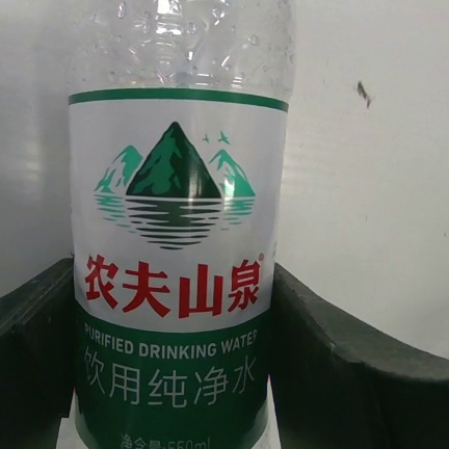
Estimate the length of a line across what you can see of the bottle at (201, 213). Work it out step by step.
Real size ~ 5.1 cm
Opposite edges: (72, 213), (276, 213)
Size in the image = 276 - 72 = 204 px
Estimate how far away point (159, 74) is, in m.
0.097
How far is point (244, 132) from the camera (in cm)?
10.1
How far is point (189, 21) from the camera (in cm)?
9.7
